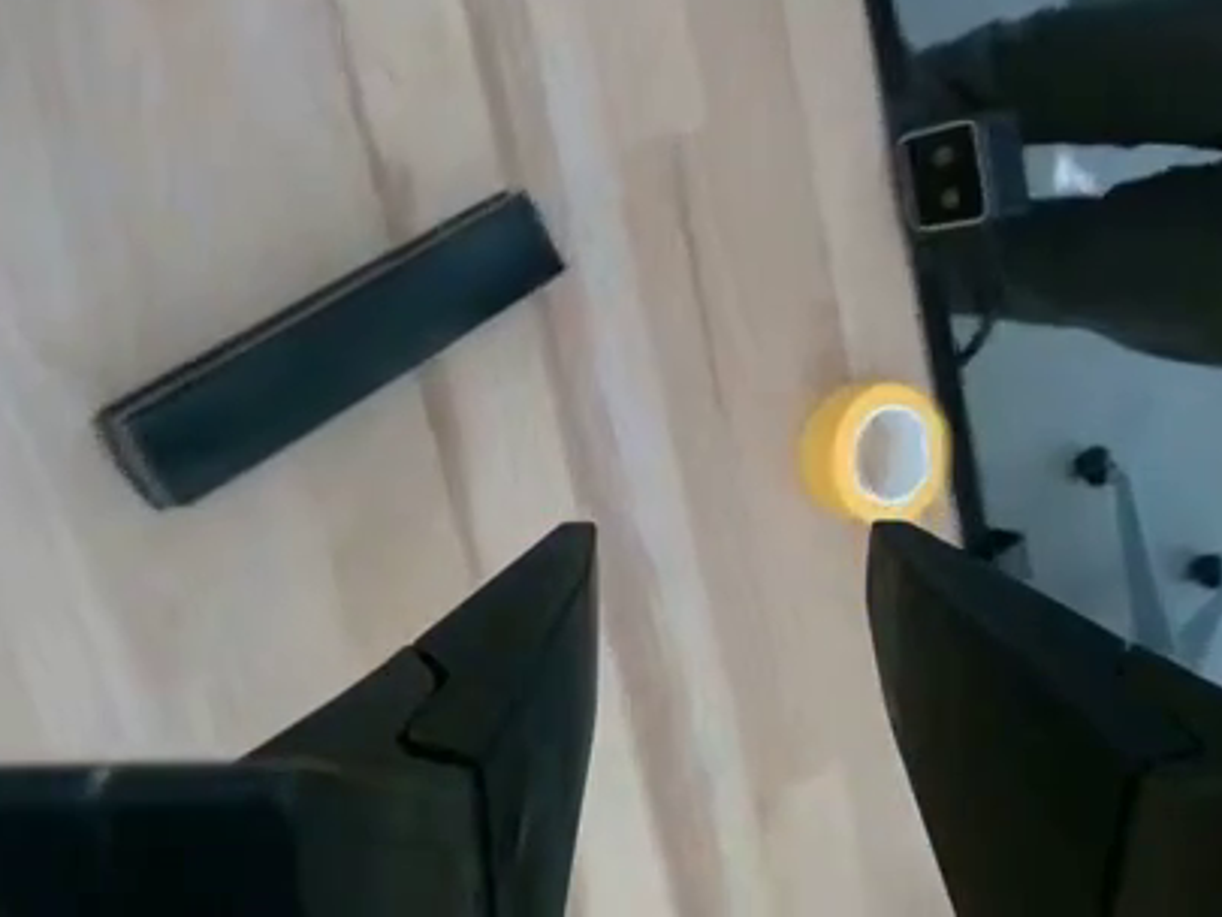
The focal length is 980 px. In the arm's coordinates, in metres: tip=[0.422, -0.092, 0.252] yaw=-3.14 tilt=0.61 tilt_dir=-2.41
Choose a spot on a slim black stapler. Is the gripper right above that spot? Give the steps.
Slim black stapler: pixel (333, 351)
Going straight down, the gripper lands at: (327, 470)
Gap right in the picture ≈ -0.008 m
Gap up in the picture ≈ 0.037 m
Picture right, in the arm's axes = (cos(yaw), sin(yaw)) = (cos(-3.14), sin(-3.14)) = (-1.000, -0.002)
Picture up, in the arm's axes = (-sin(yaw), cos(yaw)) = (0.002, -1.000)
Move = gap right × picture right + gap up × picture up = -0.008 × (-1.000, -0.002) + 0.037 × (0.002, -1.000) = (0.008, -0.037) m
New position = tip + move = (0.422, -0.092) + (0.008, -0.037) = (0.430, -0.129) m
Length of the move = √(0.008² + (-0.037)²) = 0.038 m
Lined up (within 0.02 m)? 0.038 ≥ 0.02, so no
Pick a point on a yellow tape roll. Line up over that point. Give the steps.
Yellow tape roll: pixel (879, 447)
Going straight down, the gripper lands at: (327, 470)
Gap right in the picture ≈ 0.224 m
Gap up in the picture ≈ 0.006 m
Picture right, in the arm's axes = (cos(yaw), sin(yaw)) = (cos(-3.14), sin(-3.14)) = (-1.000, -0.002)
Picture up, in the arm's axes = (-sin(yaw), cos(yaw)) = (0.002, -1.000)
Move = gap right × picture right + gap up × picture up = 0.224 × (-1.000, -0.002) + 0.006 × (0.002, -1.000) = (-0.224, -0.006) m
New position = tip + move = (0.422, -0.092) + (-0.224, -0.006) = (0.198, -0.098) m
Length of the move = √((-0.224)² + (-0.006)²) = 0.224 m
Lined up before moving (within 0.02 m)? 0.224 ≥ 0.02, so no
